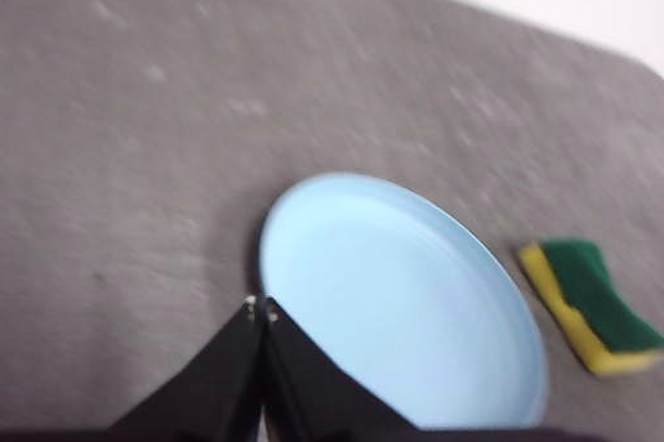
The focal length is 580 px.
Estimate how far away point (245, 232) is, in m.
0.380
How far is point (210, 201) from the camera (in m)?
0.386
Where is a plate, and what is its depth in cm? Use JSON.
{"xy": [406, 300], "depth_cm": 39.4}
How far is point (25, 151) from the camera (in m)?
0.349
